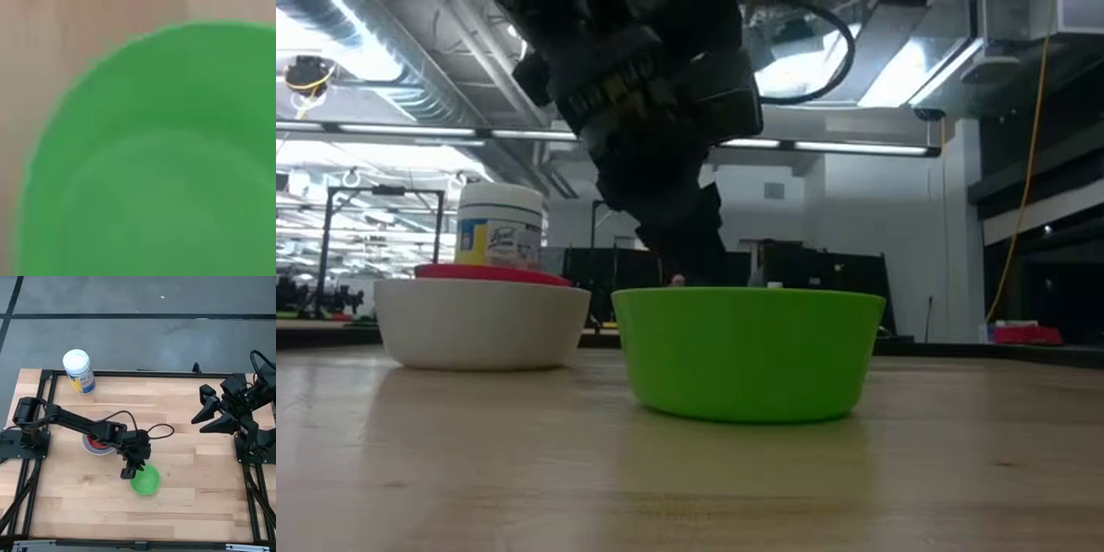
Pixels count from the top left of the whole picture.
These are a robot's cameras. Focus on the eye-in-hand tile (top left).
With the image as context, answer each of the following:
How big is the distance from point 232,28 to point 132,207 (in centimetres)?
5.8

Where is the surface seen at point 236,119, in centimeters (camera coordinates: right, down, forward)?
(3.0, -0.5, 18.9)

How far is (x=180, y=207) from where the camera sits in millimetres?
185

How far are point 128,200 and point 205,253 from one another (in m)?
0.029

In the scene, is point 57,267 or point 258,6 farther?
point 258,6

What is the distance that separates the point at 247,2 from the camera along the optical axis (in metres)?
0.227

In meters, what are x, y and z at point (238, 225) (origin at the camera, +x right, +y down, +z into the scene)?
(0.031, 0.028, 0.191)

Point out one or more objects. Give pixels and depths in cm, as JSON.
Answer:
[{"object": "green bowl", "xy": [251, 240], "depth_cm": 19.1}]

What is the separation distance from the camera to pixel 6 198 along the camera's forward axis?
0.168 m

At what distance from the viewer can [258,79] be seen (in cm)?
17.7

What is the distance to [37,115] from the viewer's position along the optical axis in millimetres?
180

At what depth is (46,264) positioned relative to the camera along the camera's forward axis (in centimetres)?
16.3

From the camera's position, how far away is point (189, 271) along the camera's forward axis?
0.588 feet

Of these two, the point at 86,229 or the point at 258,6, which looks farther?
the point at 258,6

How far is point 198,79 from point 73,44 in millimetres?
44

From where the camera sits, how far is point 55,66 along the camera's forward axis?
18.8 centimetres
